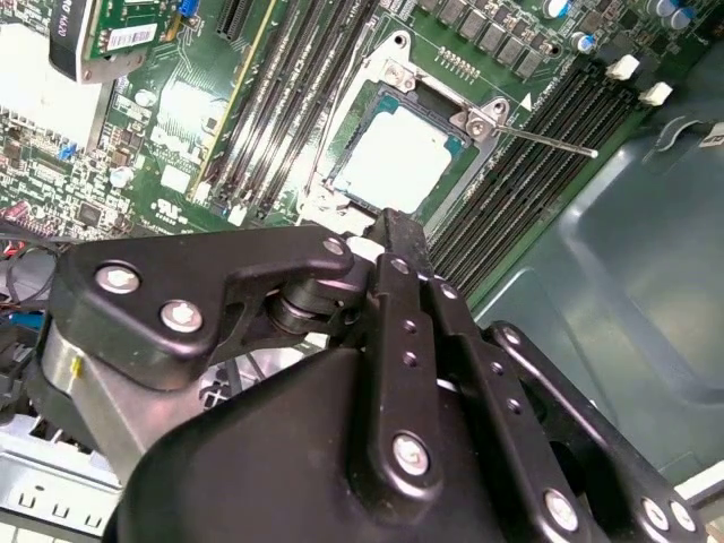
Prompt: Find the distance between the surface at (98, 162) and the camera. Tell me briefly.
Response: Maybe 233mm.

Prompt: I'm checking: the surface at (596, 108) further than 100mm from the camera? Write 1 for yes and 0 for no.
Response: 1

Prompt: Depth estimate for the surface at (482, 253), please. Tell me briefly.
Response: Estimated at 252mm.

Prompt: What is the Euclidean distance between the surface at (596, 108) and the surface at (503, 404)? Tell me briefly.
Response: Estimated: 178mm.

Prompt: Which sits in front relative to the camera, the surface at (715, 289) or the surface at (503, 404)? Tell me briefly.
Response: the surface at (503, 404)

